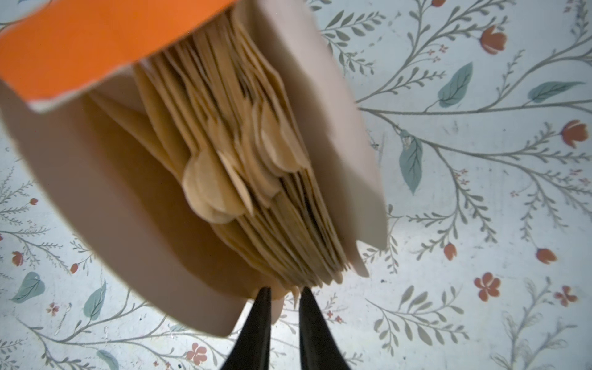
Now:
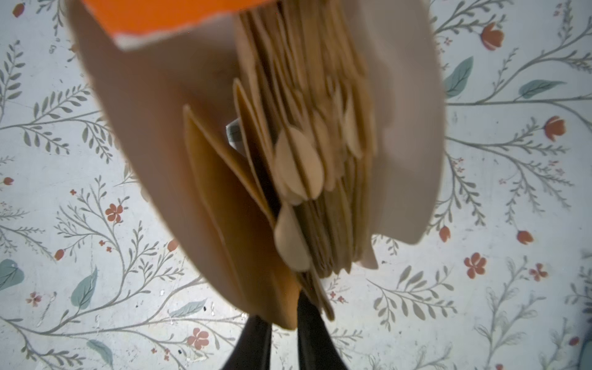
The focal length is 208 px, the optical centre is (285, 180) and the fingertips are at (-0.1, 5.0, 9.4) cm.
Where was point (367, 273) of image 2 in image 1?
[366, 293]
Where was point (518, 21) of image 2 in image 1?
[522, 21]
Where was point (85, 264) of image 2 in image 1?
[95, 277]
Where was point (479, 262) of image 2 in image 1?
[492, 283]
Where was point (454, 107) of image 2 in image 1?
[454, 116]
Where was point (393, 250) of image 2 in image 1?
[393, 268]
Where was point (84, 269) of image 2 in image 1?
[95, 282]
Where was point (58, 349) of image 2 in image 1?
[72, 357]
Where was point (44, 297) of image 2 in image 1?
[61, 308]
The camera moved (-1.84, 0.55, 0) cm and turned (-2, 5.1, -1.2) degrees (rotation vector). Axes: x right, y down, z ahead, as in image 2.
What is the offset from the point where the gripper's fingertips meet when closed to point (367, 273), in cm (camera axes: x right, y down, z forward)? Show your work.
In image 1: (366, 293)
Lens distortion: small
Without the rotation = (366, 293) rotated by (2, -5.1, 1.2) degrees = (342, 282)
Parallax in x = 342 - 367 = -25 px
Pixels from centre = 342 - 285 = 57 px
Depth = (focal length * move right - pixels from centre * move ahead) / parallax = (208 * (-1.84) - 57 * 0) / (-25) = (-382.72 - 0) / (-25) = -382.72 / (-25) = 15.3 cm
Right of the camera ~ 6.1 cm
Down from the camera ~ 6.5 cm
From the fingertips = (right, down, depth) - fingertips = (6.1, 6.5, 15.3) - (-0.1, 5.0, 9.4) = (6.2, 1.5, 5.9) cm
Would closing now pinch that exact spot? no
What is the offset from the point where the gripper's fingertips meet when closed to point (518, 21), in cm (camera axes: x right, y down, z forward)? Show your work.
In image 1: (522, 21)
Lens distortion: small
Without the rotation = (522, 21) rotated by (2, -5.1, 1.2) degrees = (491, 29)
Parallax in x = 491 - 518 = -27 px
Pixels from centre = 491 - 285 = 206 px
Depth = (focal length * move right - pixels from centre * move ahead) / parallax = (208 * (-1.84) - 206 * 0) / (-27) = (-382.72 - 0) / (-27) = -382.72 / (-27) = 14.2 cm
Right of the camera ~ 16.0 cm
Down from the camera ~ -10.2 cm
From the fingertips = (right, down, depth) - fingertips = (16.0, -10.2, 14.2) - (-0.1, 5.0, 9.4) = (16.1, -15.2, 4.8) cm
Would closing now pinch that exact spot? no
